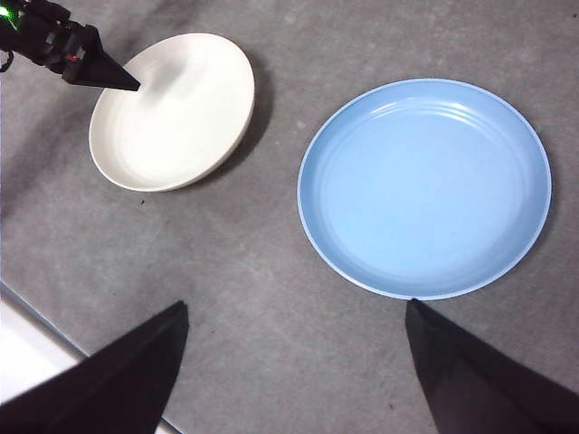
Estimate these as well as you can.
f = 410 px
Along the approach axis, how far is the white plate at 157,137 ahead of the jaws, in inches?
About 14.2 in.
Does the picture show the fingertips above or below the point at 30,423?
Above.
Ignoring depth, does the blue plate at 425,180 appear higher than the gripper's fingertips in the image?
Yes.
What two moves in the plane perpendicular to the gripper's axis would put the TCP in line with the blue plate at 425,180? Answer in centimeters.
Right 11.2 cm; down 2.8 cm.
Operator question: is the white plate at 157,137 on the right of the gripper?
No.
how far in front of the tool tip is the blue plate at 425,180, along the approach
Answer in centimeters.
About 24.0 cm.
